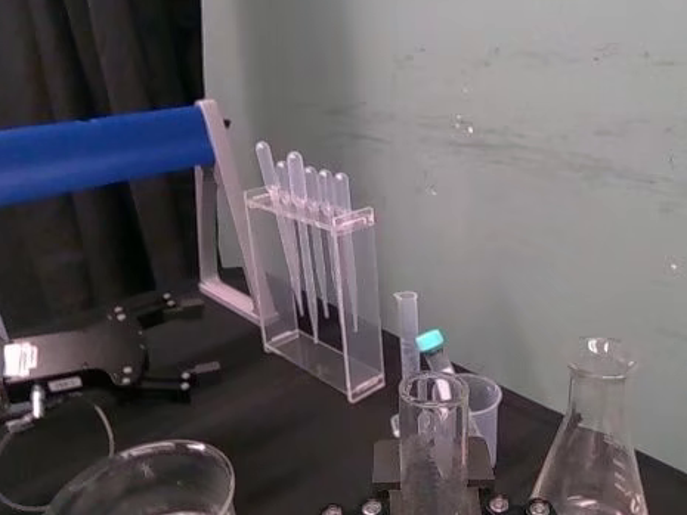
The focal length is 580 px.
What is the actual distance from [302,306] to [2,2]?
818 millimetres

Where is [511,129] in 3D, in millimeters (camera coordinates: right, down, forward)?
(239, -182, 804)

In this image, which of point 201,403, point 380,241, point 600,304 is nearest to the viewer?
point 201,403

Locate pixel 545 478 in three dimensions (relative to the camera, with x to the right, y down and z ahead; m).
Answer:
(0.133, 0.146, 0.373)

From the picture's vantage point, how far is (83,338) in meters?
0.48

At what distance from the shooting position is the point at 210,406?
1.999ft

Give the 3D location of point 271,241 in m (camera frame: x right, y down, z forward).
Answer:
(-0.081, -0.019, 0.671)

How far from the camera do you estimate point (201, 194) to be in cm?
78.7

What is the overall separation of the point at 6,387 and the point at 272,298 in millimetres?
303

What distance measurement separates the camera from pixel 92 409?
2.059 feet

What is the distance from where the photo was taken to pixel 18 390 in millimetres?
451

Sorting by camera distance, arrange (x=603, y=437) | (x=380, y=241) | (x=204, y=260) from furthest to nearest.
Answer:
(x=380, y=241)
(x=204, y=260)
(x=603, y=437)

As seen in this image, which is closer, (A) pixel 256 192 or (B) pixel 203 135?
(A) pixel 256 192

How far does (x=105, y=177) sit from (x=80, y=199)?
20.12 inches

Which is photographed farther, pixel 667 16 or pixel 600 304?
pixel 600 304

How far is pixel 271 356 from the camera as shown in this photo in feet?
2.26

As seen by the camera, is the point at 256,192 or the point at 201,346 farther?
the point at 201,346

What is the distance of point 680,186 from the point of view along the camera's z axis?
24.82 inches

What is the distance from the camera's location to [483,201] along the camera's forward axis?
0.89 metres

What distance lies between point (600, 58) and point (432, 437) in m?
0.66

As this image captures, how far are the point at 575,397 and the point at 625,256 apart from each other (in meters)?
0.44

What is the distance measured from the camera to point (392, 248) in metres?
1.11

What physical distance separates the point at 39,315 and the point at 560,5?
3.697 feet
